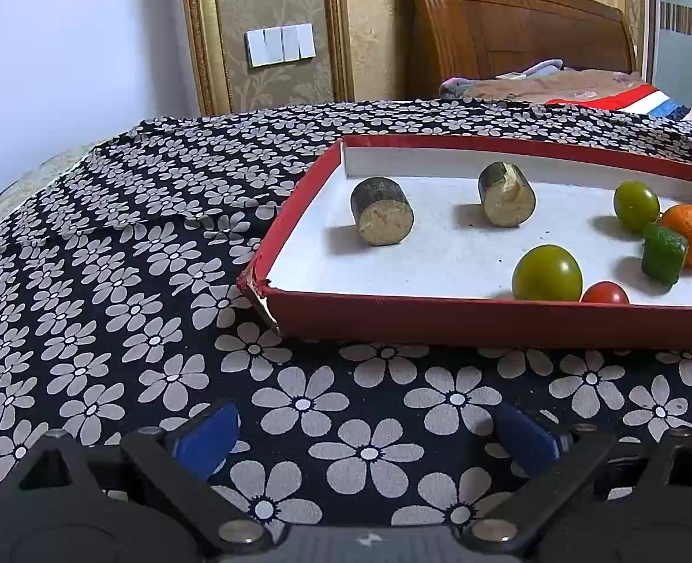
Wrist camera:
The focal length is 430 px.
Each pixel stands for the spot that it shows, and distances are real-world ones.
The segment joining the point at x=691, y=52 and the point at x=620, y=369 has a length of 144.8 inches.
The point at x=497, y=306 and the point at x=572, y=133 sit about 16.5 inches from each other.
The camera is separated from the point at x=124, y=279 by 10.3 inches.
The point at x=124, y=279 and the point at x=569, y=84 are 57.0 inches apart.
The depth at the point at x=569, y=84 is 47.1 inches.
